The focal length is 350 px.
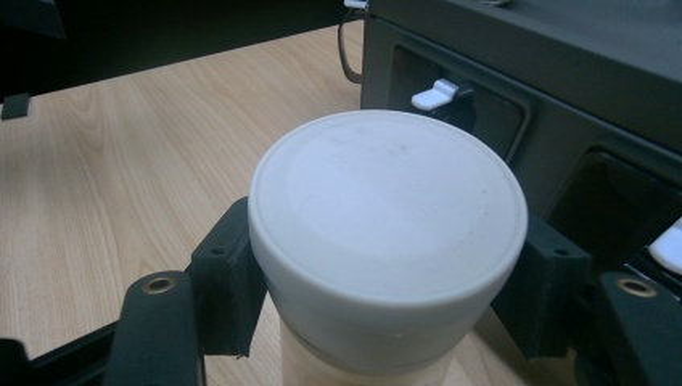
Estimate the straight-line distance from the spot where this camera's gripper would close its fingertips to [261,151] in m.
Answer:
0.25

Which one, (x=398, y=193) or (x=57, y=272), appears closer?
(x=398, y=193)

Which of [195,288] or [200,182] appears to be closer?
[195,288]

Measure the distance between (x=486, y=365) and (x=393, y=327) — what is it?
0.17 meters

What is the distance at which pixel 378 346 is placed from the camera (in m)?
0.07

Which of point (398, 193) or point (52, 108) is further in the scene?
point (52, 108)

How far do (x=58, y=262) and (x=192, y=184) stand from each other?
0.11 metres

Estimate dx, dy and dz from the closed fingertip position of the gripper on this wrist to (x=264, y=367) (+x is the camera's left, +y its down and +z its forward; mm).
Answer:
(51, 90, 81)

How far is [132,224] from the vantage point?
0.897 ft

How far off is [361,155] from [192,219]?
232 millimetres

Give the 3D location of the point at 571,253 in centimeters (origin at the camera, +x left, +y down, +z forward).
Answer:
(-4.7, 1.2, 7.1)

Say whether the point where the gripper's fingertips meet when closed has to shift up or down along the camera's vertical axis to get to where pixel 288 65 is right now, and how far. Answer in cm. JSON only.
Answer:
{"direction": "up", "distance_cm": 18.8}

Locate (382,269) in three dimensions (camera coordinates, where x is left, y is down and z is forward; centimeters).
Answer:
(-0.7, 1.3, 6.0)

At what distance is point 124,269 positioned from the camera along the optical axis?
243 mm

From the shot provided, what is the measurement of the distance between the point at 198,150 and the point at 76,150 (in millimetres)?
122

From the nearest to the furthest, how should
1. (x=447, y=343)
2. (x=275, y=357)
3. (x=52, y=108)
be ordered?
(x=447, y=343) < (x=275, y=357) < (x=52, y=108)

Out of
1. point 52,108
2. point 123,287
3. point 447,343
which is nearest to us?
point 447,343

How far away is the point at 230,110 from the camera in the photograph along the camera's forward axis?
40.5 cm

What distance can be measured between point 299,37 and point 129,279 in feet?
1.54

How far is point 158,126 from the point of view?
0.38 m

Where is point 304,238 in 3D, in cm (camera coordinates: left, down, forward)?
(0.7, 0.8, 6.5)

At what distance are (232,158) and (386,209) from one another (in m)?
0.29

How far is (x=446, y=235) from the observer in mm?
67

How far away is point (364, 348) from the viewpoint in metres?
0.07

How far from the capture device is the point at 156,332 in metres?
0.05

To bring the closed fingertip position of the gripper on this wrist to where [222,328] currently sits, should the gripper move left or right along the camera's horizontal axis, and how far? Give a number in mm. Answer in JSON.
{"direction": "left", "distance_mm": 34}

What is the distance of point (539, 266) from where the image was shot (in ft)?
0.24
